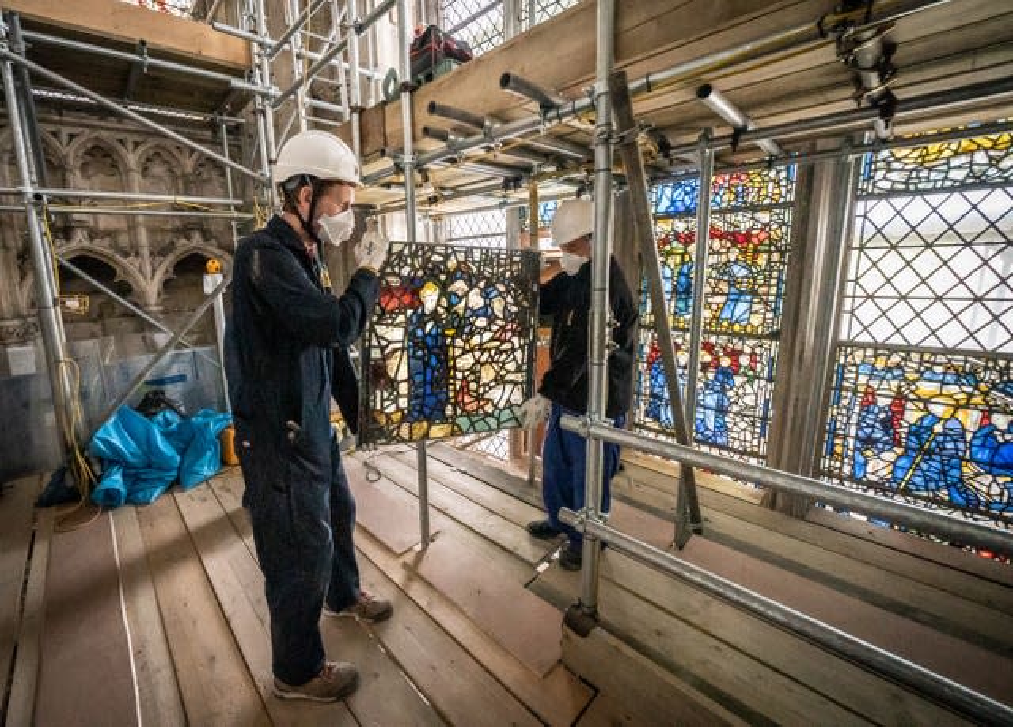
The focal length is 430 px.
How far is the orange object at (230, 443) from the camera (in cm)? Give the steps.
Edges: (227, 426), (232, 467)
True size: about 36.3 cm
Size in the image = sqrt((232 - 227)^2 + (467 - 426)^2) = 41 px
Depth = focal length * true size / size in the image = 430 * 36.3 / 41 = 380.7 cm
